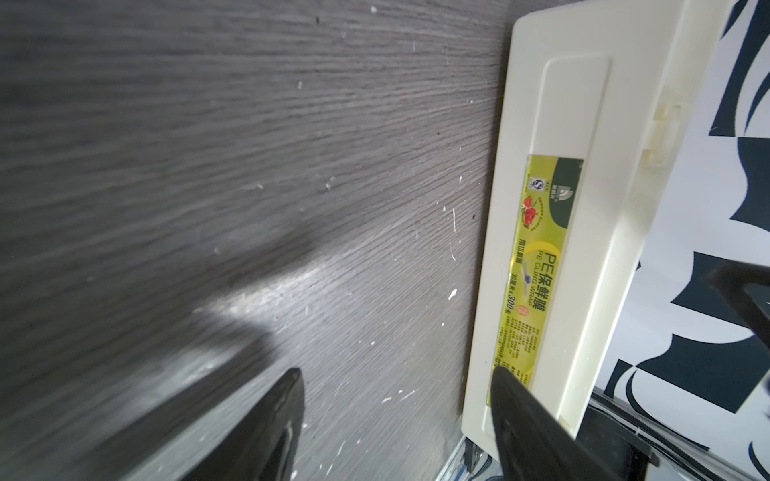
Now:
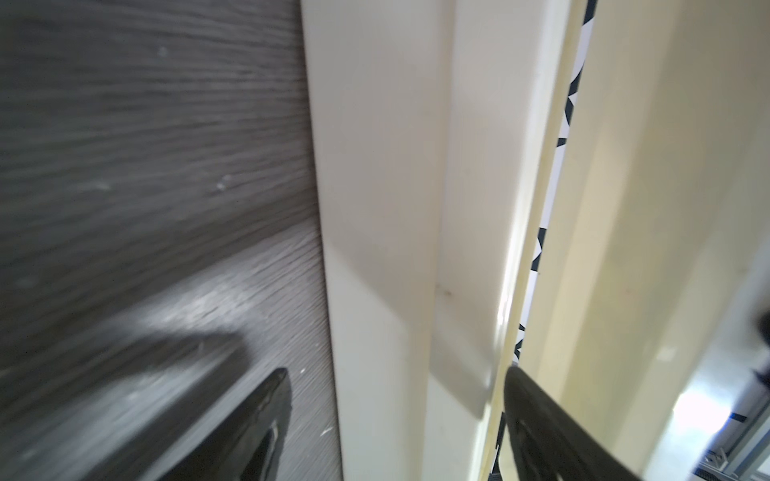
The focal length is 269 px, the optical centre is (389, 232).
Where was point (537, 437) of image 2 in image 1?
on the gripper
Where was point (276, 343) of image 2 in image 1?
[360, 317]
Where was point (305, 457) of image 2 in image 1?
[372, 418]
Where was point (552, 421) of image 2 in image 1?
on the gripper
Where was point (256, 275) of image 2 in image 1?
[351, 260]
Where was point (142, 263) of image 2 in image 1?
[285, 245]
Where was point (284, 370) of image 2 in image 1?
on the gripper
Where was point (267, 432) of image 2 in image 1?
on the gripper
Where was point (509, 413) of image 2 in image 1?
on the gripper
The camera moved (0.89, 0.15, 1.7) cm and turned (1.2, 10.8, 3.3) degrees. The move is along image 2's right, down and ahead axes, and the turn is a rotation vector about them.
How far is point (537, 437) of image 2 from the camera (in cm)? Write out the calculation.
Same point in image 1: it moves with the camera, so can't triangulate
Depth by eye ≈ 7.4 cm
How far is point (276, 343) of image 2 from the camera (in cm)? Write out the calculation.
Same point in image 1: (360, 317)
Lens distortion: small
With the camera's turn undone = (360, 317) rotated by (-1.2, -10.8, -3.3) degrees = (312, 330)
Parallax in x = 312 - 276 = 36 px
Pixels from centre = 312 - 389 = -77 px
Depth = (focal length · move right - pixels from centre · move ahead) / parallax = (269 · 0.89 - (-77) · 1.7) / 36 = (239.41 - (-130.9)) / 36 = 370.31 / 36 = 10.3 cm
